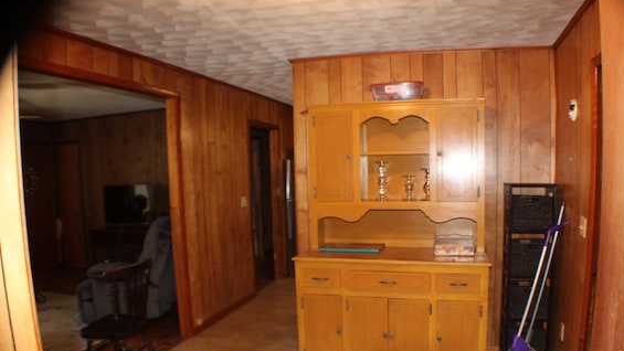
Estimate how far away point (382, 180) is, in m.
3.23
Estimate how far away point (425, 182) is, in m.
3.15
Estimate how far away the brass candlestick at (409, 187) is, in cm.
317.0
